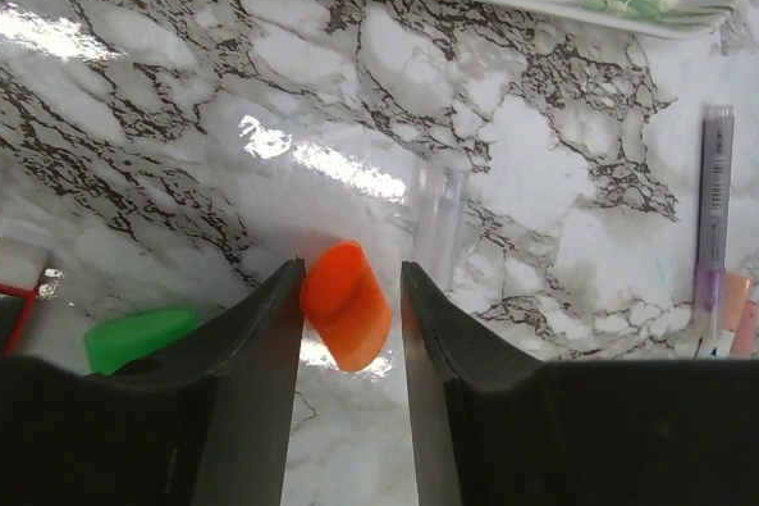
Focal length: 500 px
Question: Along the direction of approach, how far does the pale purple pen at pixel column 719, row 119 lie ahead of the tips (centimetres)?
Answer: 10.0

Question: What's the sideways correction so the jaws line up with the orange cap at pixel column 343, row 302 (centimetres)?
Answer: left 0.2

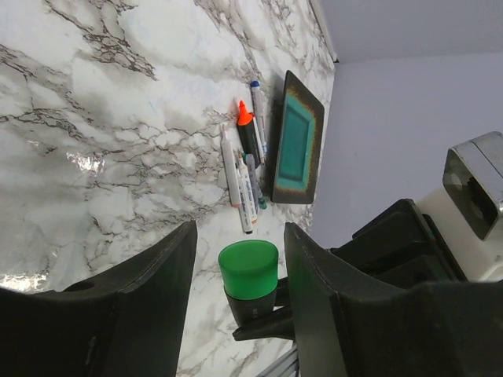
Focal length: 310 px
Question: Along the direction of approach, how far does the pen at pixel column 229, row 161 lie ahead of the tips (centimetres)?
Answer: 19.4

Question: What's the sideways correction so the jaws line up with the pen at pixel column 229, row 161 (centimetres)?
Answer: left 2.3

